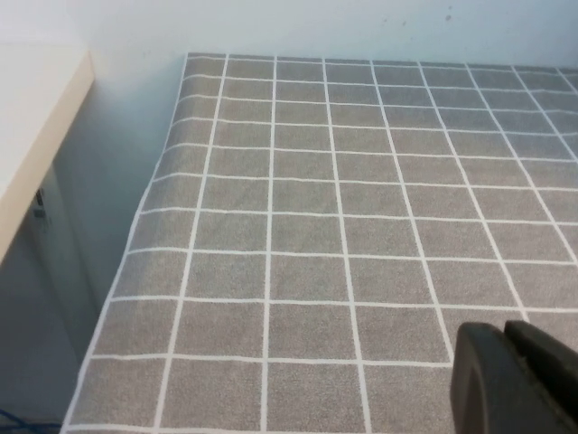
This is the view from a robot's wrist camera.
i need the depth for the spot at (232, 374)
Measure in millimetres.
The spot at (232, 374) lies at roughly 286 mm from the camera.

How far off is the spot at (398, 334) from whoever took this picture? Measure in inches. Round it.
The spot at (398, 334) is at a depth of 12 in.

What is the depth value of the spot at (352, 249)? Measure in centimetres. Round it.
From the lens, the spot at (352, 249) is about 36 cm away.

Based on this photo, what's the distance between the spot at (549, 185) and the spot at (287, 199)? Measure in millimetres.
In the real scene, the spot at (549, 185) and the spot at (287, 199) are separated by 205 mm, point to point.

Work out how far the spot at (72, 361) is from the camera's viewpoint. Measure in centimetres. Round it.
The spot at (72, 361) is at a depth of 81 cm.

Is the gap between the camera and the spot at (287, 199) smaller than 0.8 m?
yep

